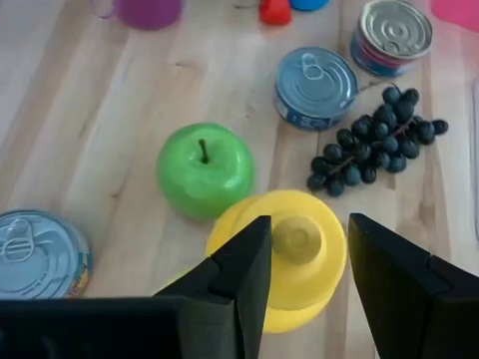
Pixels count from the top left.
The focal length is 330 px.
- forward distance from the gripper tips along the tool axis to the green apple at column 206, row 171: 0.14 meters.
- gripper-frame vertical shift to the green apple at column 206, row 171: Down: 0.03 meters.
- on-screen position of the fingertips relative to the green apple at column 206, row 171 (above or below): Below.
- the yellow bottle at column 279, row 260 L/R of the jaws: Left.
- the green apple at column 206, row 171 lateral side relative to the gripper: Left.
